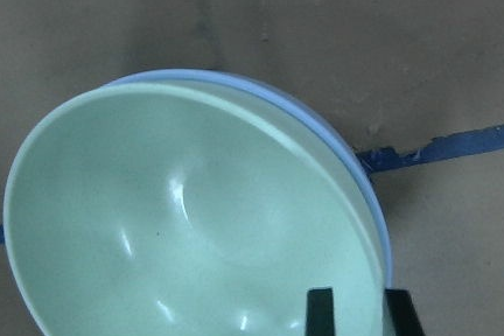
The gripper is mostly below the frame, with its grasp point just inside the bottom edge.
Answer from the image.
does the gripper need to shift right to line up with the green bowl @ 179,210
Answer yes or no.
No
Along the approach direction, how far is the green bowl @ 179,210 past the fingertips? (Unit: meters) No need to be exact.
0.07
